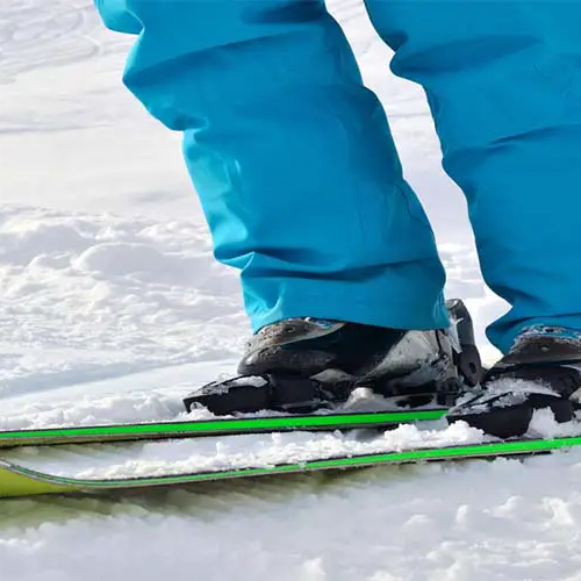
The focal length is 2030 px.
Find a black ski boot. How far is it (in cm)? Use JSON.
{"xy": [346, 365], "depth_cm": 217.4}
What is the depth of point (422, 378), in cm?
221.0
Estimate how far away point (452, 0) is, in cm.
203.1
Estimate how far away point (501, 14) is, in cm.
201.1
